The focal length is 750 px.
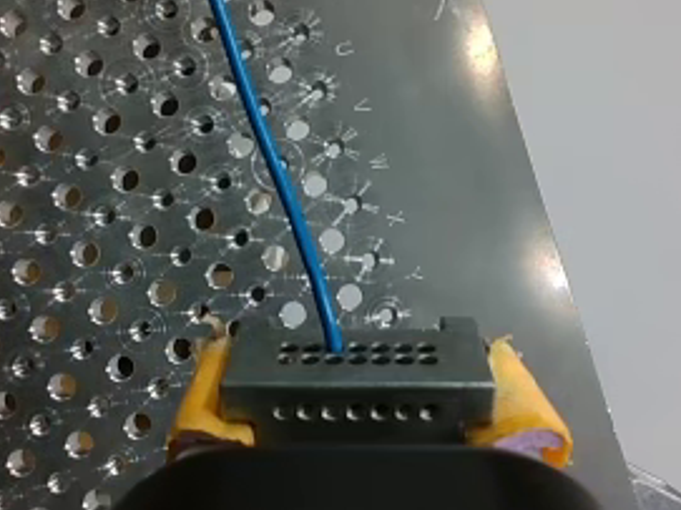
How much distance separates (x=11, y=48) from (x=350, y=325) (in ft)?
0.48

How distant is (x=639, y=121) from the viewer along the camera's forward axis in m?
0.26

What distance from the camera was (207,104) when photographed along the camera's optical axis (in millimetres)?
255

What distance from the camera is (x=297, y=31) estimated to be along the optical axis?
259 mm

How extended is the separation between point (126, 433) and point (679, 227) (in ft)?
0.66

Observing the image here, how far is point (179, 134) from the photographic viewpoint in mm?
254

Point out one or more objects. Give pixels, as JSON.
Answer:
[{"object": "blue cable", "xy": [270, 144]}, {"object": "black connector", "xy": [350, 368]}]

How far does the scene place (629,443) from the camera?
0.27 meters

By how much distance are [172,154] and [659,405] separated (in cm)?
19.1

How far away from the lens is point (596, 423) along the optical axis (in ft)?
0.83

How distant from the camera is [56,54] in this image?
0.26 metres

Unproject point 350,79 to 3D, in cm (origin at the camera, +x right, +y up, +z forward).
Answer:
(0.3, 5.9, 25.6)

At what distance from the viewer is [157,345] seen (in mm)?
252

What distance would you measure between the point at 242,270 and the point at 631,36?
0.511 feet

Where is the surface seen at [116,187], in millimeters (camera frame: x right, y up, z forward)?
(-75, 23, 255)
